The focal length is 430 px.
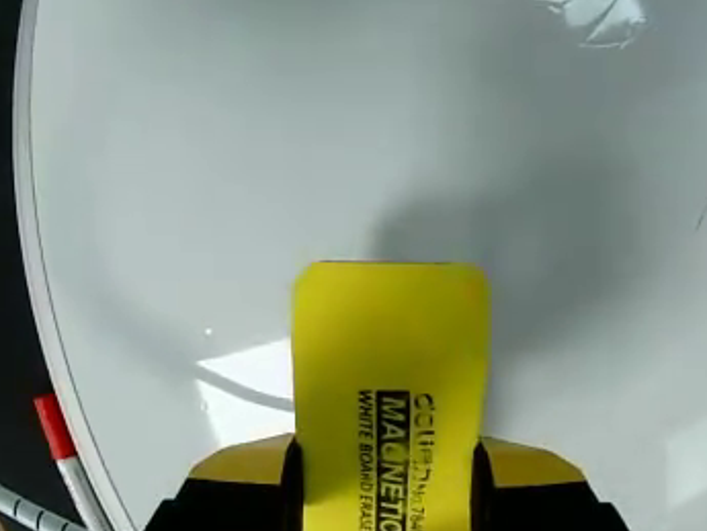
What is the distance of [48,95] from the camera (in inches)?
7.45

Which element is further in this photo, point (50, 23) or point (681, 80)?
point (50, 23)

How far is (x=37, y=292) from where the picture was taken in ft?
0.624

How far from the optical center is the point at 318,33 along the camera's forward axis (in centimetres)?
17.5

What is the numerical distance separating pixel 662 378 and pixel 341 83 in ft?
0.665

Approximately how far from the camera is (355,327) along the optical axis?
95 mm

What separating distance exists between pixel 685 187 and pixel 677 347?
0.078 metres

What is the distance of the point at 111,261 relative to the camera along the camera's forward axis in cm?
18.5

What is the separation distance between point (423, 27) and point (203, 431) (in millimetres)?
209

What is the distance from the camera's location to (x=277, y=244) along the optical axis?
177 millimetres

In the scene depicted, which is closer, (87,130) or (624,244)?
(624,244)

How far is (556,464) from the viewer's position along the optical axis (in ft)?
0.268

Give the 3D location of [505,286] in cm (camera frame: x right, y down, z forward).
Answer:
(6.2, 0.9, 16.9)

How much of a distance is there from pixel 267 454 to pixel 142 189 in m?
0.144

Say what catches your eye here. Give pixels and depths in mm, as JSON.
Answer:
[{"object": "eraser", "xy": [392, 357], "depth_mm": 94}]

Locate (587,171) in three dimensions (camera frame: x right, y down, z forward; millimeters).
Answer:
(101, -41, 165)

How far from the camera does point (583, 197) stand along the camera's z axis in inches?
6.51
